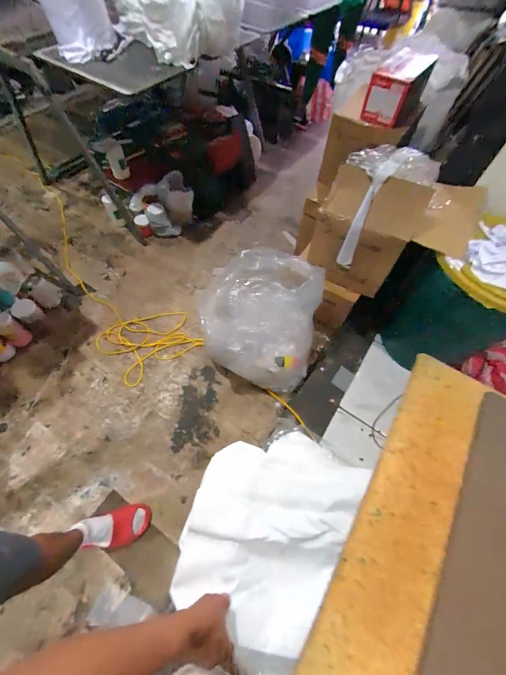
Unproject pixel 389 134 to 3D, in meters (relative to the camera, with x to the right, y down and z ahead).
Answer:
(0.627, -0.932, 1.282)

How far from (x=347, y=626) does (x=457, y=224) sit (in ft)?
3.922

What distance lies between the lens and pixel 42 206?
6.220 ft

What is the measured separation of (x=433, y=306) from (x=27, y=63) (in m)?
1.895

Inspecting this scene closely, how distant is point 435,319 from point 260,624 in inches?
44.62

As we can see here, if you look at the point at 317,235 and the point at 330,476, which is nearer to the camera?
the point at 330,476

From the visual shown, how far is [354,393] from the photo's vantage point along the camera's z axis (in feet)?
4.170

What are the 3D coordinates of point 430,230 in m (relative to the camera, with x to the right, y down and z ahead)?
(0.597, -0.362, 0.942)

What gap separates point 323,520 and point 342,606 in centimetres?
34.8

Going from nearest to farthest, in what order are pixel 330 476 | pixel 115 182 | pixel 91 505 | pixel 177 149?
pixel 330 476, pixel 91 505, pixel 115 182, pixel 177 149

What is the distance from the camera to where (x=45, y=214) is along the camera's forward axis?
187.7 centimetres

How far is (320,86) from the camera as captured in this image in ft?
7.086

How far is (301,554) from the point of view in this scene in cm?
56.6

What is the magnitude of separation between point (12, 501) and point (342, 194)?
5.412 ft

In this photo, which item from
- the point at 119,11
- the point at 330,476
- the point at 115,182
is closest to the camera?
the point at 330,476

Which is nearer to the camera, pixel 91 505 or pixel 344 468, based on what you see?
pixel 344 468

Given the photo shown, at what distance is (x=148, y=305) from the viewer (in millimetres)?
1548

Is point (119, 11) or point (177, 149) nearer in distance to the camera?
point (119, 11)

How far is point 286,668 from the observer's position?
54.1 centimetres

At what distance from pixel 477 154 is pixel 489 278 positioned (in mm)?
513

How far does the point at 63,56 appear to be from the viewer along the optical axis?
1090 millimetres

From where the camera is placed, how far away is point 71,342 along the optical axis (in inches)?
55.80

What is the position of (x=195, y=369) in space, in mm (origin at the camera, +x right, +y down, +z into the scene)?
(-280, 155, 1356)
